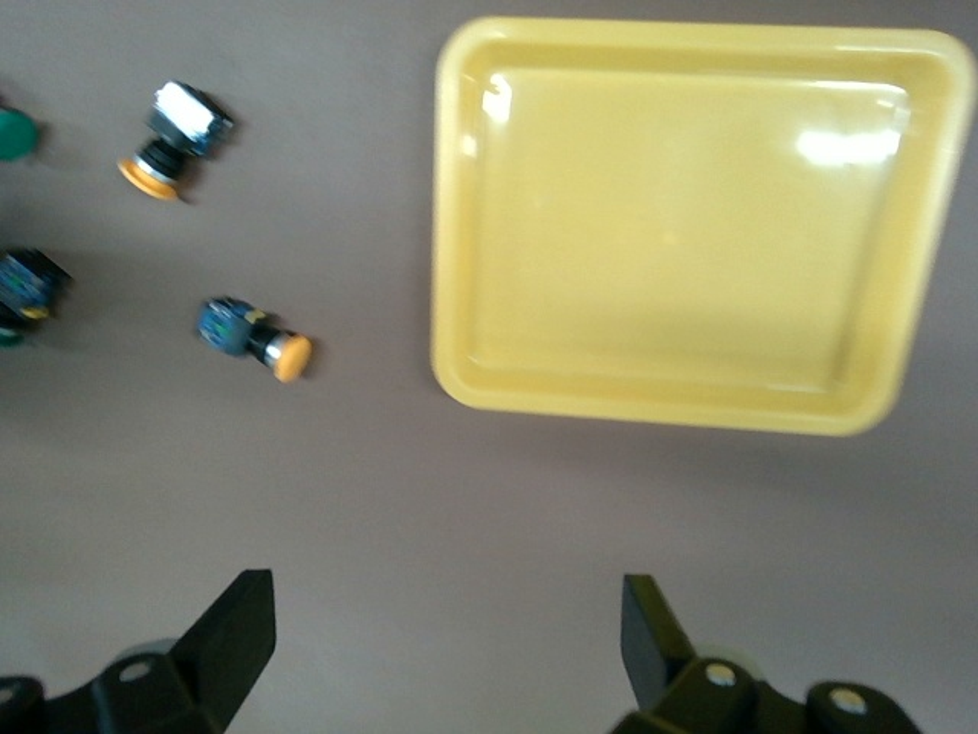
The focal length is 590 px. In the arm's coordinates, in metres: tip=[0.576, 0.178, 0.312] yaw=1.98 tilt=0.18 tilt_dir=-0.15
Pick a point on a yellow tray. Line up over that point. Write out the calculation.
Yellow tray: pixel (691, 214)
Going straight down, the gripper lands at: (513, 339)
Error right in the picture ≈ 0.128 m
Error up in the picture ≈ 0.093 m
Picture right, in the arm's axes = (cos(yaw), sin(yaw)) = (cos(1.98), sin(1.98)) = (-0.398, 0.917)
Picture up, in the arm's axes = (-sin(yaw), cos(yaw)) = (-0.917, -0.398)
Move = error right × picture right + error up × picture up = 0.128 × (-0.398, 0.917) + 0.093 × (-0.917, -0.398) = (-0.136, 0.080) m
Goal = tip + move = (0.576, 0.178) + (-0.136, 0.080) = (0.440, 0.258) m
Distance to move = √((-0.136)² + 0.080²) = 0.158 m
Lined up already (within 0.02 m)? 0.158 ≥ 0.02, so no
